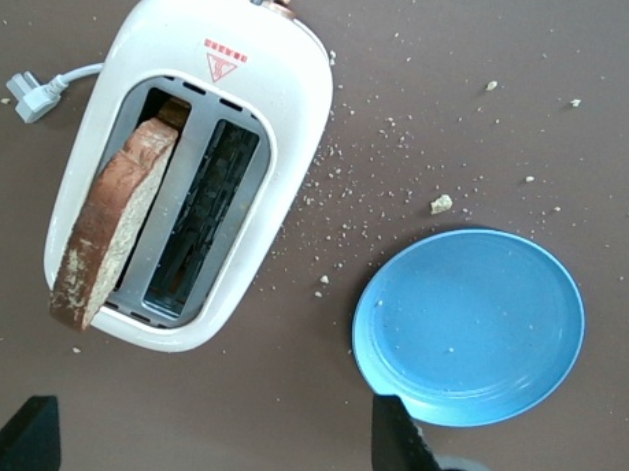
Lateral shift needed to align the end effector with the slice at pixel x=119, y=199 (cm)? 4.9 centimetres to the left
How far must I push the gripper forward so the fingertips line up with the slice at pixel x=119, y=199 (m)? 0.081 metres
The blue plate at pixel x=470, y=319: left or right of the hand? right
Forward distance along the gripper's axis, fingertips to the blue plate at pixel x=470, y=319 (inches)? 12.3 inches
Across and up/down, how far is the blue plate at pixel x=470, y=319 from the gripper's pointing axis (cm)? 20.9 centimetres to the right, 6.9 centimetres down
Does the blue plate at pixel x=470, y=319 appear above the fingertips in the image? yes
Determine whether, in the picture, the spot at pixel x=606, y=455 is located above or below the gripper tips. below
